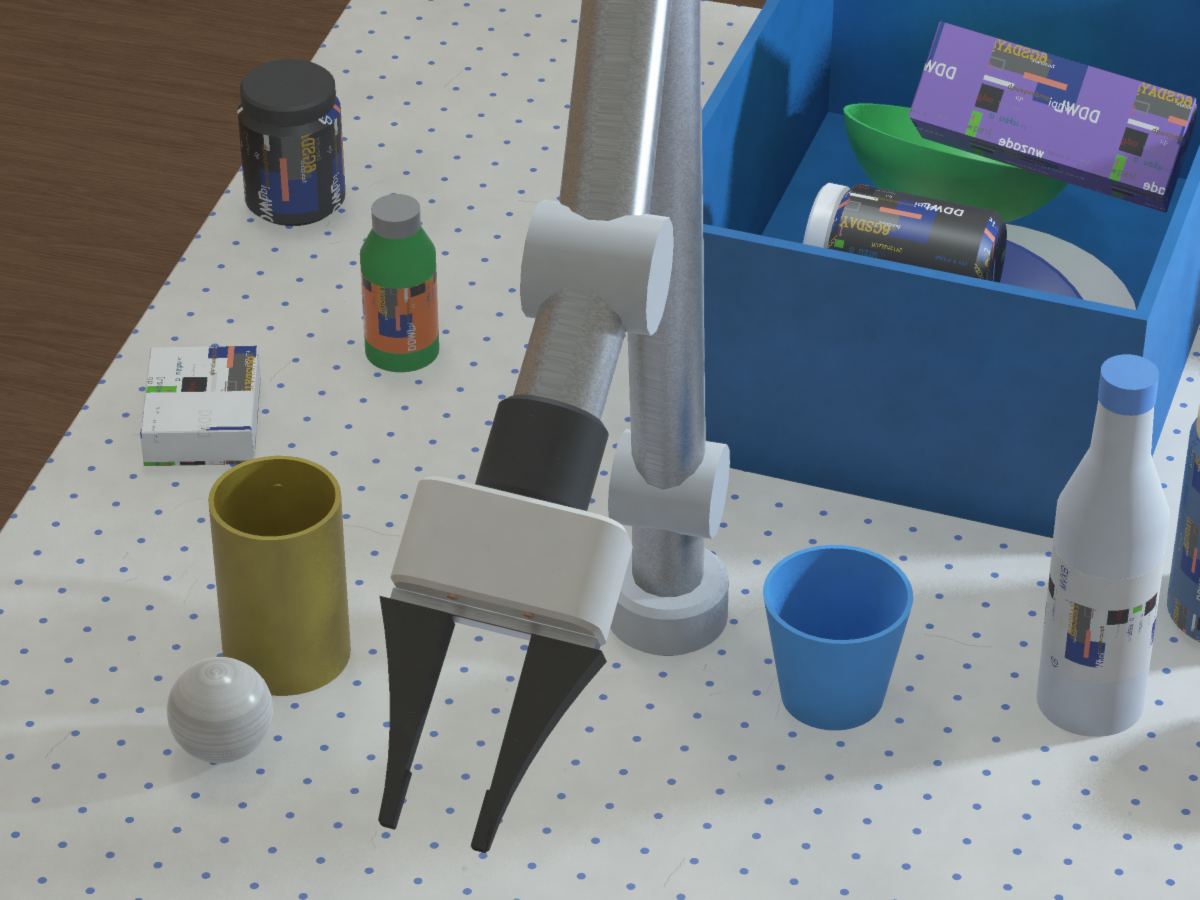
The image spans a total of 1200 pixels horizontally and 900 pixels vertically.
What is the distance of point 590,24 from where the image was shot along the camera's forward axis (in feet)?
5.02

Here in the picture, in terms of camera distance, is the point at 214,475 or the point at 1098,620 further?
the point at 214,475

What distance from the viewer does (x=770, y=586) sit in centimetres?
187.7

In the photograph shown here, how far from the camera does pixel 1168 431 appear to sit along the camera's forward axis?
2.10 meters

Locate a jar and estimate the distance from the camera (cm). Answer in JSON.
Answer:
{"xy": [291, 142], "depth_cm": 222.4}

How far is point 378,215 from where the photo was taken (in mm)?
2091

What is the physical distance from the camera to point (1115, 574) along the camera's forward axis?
181.6 centimetres

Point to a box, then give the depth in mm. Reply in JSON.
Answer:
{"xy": [200, 406], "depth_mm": 2078}

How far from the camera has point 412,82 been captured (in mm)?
2409

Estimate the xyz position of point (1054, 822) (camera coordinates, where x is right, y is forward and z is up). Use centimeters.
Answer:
(24.4, 183.9, -20.0)

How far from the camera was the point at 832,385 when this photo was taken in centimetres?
200.8

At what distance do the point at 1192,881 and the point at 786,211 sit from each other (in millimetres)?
641

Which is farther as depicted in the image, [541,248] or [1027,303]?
[1027,303]

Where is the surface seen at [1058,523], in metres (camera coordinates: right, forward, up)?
(0.245, 1.826, -0.039)

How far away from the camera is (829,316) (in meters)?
1.98

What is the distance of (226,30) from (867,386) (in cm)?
187.4

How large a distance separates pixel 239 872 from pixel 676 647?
287 millimetres

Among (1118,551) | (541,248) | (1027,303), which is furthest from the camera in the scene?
(1027,303)

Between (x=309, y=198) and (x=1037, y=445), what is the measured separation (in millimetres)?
545
